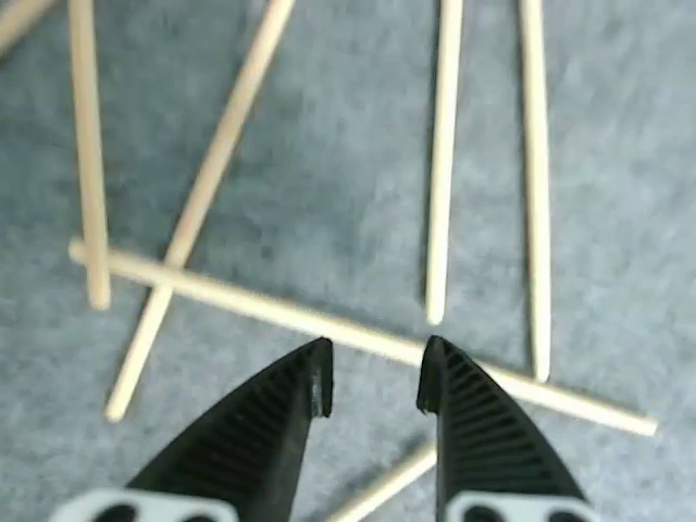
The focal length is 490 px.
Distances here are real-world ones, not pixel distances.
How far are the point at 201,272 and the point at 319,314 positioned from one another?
38 millimetres

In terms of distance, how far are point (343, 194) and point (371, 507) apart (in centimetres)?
10.7

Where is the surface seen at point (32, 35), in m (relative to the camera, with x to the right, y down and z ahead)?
(-0.093, -0.064, 0.139)

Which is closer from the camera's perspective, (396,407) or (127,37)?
(127,37)

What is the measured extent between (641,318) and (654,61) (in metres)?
0.081

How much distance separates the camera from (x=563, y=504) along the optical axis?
73mm

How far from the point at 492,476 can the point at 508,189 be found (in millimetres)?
96

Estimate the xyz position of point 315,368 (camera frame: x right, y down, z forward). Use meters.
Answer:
(-0.010, 0.025, 0.114)

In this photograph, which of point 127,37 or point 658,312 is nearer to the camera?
point 127,37

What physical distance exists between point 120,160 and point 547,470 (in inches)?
5.36

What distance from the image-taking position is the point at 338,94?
146 millimetres

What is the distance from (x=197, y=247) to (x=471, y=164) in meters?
0.088

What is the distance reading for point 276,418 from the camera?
0.097m

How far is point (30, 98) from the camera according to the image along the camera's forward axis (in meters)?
0.141

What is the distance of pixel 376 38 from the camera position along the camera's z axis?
14.4 cm

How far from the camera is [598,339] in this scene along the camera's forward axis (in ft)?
0.536

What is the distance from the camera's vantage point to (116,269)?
148mm

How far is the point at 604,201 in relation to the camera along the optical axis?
0.513 ft

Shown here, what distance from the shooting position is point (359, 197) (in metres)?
0.151

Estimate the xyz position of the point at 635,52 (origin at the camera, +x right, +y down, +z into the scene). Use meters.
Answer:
(0.084, -0.063, 0.149)
